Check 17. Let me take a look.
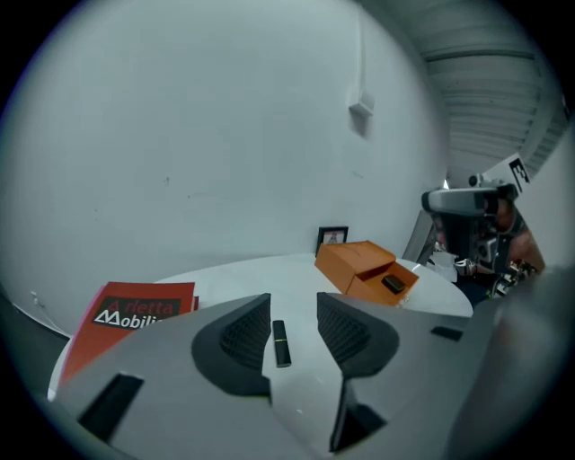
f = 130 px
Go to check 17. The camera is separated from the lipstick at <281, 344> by 166 mm.
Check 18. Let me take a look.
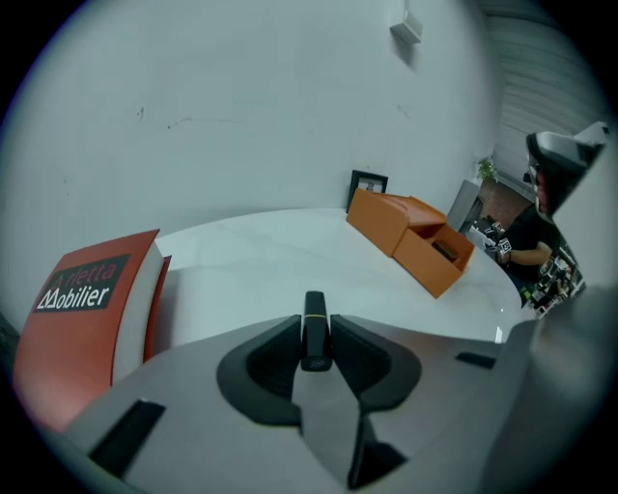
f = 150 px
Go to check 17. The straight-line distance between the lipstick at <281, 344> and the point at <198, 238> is 313 mm.
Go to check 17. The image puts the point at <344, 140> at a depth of 385 mm.
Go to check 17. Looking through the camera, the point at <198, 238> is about 320 mm away.
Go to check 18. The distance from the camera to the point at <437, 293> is 177 mm.
